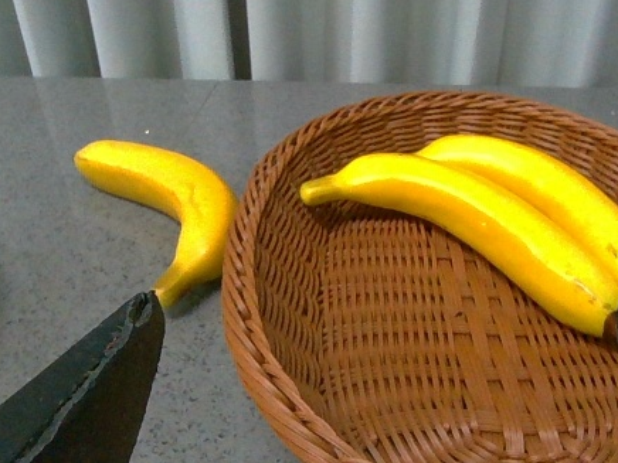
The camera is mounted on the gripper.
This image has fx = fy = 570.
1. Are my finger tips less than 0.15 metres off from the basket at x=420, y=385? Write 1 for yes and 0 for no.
0
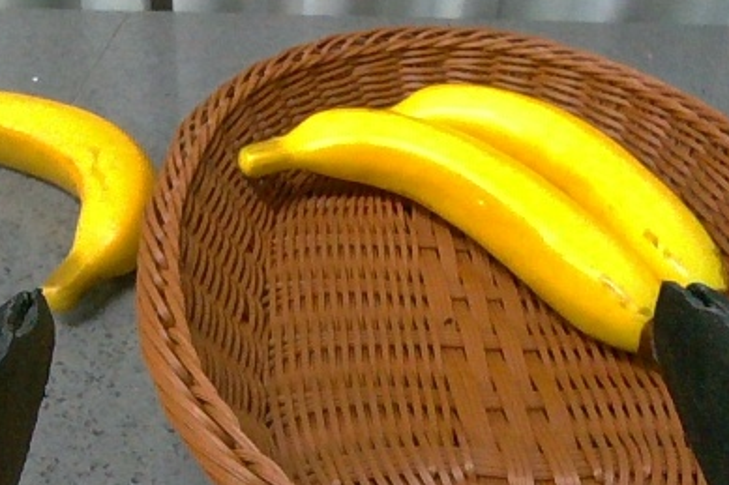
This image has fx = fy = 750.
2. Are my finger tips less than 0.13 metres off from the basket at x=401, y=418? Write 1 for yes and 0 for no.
0
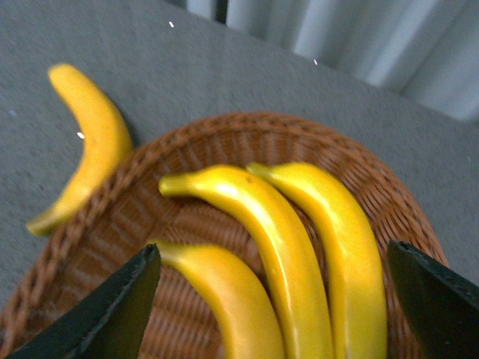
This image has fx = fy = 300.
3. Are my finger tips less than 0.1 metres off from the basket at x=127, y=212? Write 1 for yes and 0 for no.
0
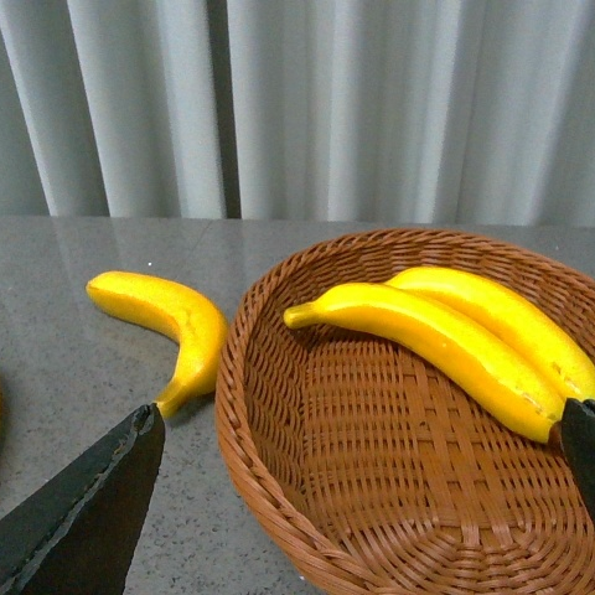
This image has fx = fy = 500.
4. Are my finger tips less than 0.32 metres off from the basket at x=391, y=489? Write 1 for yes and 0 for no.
1
